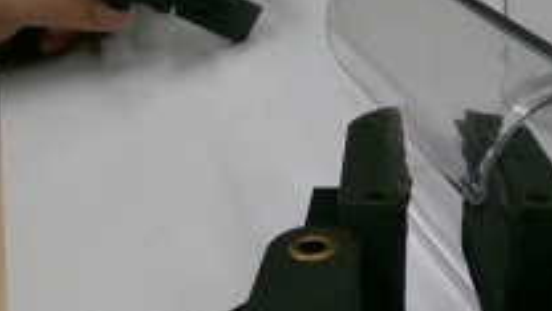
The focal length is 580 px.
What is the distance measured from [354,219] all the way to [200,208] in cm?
16.7

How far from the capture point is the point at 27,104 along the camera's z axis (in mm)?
339

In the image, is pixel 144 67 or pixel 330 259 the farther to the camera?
pixel 144 67

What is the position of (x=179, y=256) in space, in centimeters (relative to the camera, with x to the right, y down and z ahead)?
(-3.4, 3.7, 22.4)

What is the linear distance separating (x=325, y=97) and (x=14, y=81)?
7.66 inches

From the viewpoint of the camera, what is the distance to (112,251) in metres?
0.236

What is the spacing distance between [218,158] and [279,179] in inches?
1.37

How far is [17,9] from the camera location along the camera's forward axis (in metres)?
0.317

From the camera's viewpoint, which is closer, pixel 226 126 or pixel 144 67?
pixel 226 126

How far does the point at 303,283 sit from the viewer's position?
2.62 inches

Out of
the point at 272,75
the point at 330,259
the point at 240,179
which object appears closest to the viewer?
the point at 330,259

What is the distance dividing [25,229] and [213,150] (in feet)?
0.268

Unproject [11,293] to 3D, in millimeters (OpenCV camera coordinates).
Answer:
(-95, 51, 235)

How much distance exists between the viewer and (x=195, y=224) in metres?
0.234

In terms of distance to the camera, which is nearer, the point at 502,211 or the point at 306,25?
the point at 502,211

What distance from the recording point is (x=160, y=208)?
0.810 feet

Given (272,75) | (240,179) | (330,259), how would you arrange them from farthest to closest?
(272,75) → (240,179) → (330,259)

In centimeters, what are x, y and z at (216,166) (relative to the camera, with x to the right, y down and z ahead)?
(-2.4, 0.4, 25.6)

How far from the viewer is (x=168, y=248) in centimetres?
22.9

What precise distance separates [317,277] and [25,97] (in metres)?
0.315

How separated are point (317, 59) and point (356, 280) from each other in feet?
0.785

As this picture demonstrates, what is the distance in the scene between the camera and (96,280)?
0.228 meters

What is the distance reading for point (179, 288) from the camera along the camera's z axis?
8.37 inches
